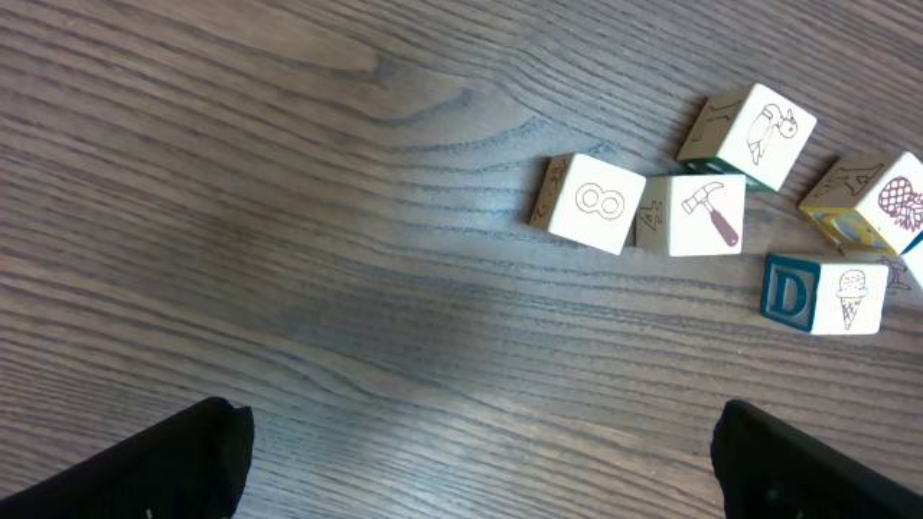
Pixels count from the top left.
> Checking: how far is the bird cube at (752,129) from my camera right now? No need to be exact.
17 cm
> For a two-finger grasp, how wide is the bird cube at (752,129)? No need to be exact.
4 cm
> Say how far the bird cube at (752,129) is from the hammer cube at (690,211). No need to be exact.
4 cm
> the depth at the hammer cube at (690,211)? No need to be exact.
17 cm
